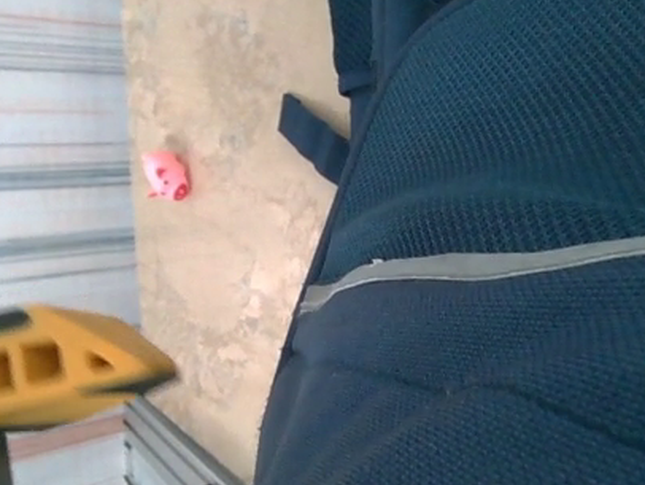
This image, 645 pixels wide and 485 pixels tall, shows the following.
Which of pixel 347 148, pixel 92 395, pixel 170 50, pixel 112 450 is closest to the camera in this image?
pixel 92 395

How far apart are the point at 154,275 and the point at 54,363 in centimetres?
48.3

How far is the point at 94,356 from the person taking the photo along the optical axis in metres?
0.145

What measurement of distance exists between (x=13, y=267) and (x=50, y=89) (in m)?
0.191

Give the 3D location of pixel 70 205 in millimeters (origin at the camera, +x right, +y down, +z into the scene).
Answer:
(-276, -40, 671)

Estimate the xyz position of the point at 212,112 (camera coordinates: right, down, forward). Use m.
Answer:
(-0.086, -0.100, 0.485)

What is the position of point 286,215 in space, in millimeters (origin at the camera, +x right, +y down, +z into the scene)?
(-24, -18, 419)

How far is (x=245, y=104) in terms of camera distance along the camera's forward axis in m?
0.446

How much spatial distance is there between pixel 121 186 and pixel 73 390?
1.944 ft

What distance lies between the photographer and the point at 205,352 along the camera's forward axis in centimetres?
54.3

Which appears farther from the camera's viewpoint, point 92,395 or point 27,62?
point 27,62

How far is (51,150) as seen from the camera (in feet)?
2.133

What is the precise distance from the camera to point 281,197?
0.422m

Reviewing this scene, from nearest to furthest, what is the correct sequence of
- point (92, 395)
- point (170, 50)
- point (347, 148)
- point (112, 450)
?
point (92, 395) → point (347, 148) → point (170, 50) → point (112, 450)

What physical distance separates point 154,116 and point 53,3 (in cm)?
18.0

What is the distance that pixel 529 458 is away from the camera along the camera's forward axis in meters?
0.066

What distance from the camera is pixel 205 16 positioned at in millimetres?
478

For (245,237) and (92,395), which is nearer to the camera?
(92,395)

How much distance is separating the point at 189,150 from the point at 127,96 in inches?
5.63

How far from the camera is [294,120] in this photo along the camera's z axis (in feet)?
1.296

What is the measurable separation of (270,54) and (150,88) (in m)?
0.202

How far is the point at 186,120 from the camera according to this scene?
52.1 cm
